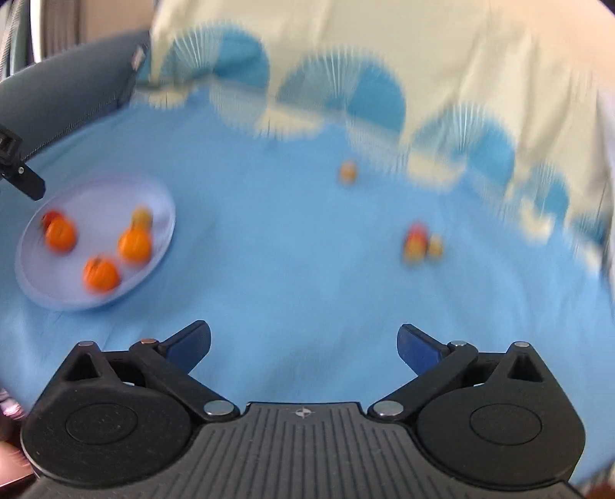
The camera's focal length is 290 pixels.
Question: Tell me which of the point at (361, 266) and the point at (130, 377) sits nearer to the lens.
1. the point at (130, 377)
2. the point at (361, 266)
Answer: 1. the point at (130, 377)

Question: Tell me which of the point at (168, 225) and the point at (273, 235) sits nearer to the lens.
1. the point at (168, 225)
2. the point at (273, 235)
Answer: 1. the point at (168, 225)

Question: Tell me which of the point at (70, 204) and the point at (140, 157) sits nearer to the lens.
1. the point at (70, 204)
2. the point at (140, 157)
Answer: 1. the point at (70, 204)

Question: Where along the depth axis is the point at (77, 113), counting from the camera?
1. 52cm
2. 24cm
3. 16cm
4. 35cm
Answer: 4. 35cm

